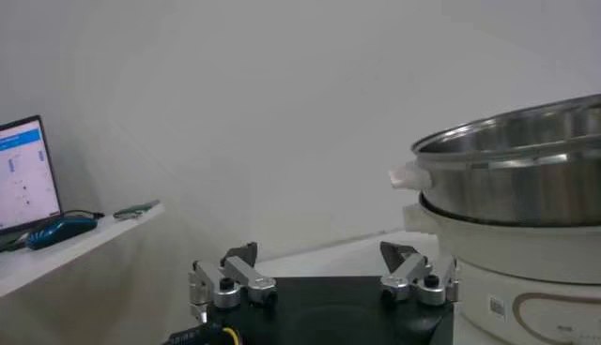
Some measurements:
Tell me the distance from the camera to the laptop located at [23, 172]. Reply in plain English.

The laptop located at [23, 172] appears at a camera distance of 71.0 centimetres.

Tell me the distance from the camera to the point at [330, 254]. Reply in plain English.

The point at [330, 254] appears at a camera distance of 68.7 centimetres.

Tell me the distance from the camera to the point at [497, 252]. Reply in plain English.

The point at [497, 252] appears at a camera distance of 30.3 centimetres.

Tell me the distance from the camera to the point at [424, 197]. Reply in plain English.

The point at [424, 197] appears at a camera distance of 40.1 centimetres.

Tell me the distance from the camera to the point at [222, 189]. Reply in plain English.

The point at [222, 189] appears at a camera distance of 75.0 centimetres.

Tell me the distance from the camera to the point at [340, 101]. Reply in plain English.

The point at [340, 101] appears at a camera distance of 68.0 centimetres.

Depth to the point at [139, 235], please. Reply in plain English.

The distance between the camera and the point at [139, 235] comes out to 79.9 centimetres.

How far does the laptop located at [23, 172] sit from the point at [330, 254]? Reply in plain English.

The Euclidean distance from the point at [330, 254] to the laptop located at [23, 172] measures 73.2 centimetres.

